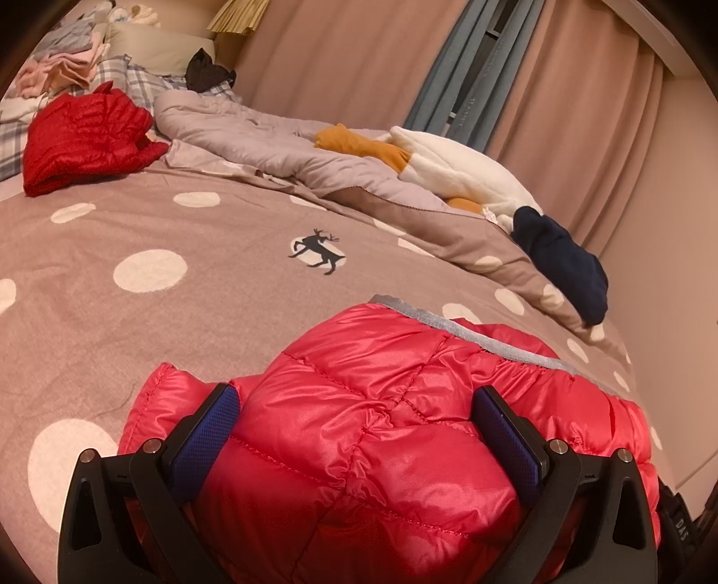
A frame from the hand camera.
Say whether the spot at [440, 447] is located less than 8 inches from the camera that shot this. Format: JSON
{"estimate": true}
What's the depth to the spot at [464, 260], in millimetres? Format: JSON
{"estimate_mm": 478}
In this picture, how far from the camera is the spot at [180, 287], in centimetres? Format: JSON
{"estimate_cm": 19.7}
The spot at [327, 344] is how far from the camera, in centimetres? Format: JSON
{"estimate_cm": 12.4}
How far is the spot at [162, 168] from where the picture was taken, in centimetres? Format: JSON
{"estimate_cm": 37.6}
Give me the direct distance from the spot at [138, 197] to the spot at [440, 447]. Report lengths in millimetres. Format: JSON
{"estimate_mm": 438}
